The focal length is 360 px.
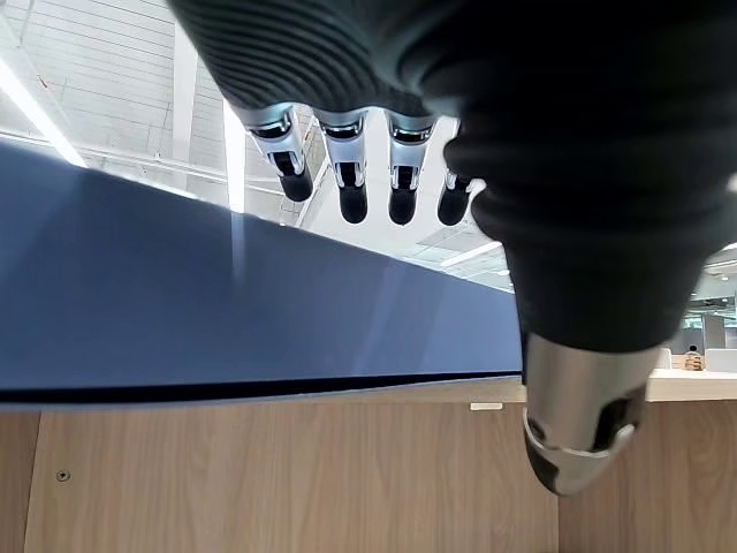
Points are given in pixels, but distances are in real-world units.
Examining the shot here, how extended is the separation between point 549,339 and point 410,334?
0.165 feet

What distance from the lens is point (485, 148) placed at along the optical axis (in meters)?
0.058

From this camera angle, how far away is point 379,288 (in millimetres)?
106

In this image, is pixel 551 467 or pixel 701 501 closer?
pixel 551 467

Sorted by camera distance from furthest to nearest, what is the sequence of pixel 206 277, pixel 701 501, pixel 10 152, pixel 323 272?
pixel 701 501, pixel 323 272, pixel 206 277, pixel 10 152

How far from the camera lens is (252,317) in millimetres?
77

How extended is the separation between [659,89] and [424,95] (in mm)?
33

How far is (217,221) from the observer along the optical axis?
0.071 metres

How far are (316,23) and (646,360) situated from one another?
0.083 meters

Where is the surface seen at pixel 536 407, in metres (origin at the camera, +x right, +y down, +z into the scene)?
(0.037, 0.026, 0.085)

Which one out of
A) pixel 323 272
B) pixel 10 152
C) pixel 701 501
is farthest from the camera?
pixel 701 501

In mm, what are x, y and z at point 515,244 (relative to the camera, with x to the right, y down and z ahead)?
(25, -9, 65)

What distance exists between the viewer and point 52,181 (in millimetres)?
53

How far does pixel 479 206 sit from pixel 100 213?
6.4 cm

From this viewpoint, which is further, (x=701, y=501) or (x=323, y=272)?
(x=701, y=501)

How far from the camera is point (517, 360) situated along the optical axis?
17.6cm

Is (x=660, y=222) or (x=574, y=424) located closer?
(x=660, y=222)

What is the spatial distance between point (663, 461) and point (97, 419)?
0.683 m

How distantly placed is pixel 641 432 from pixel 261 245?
615mm

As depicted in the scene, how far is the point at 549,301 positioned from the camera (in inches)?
2.58

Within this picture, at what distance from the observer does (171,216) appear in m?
0.065

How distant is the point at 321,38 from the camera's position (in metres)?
0.064

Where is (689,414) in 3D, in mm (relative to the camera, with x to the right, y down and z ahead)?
(392, 148, 453)
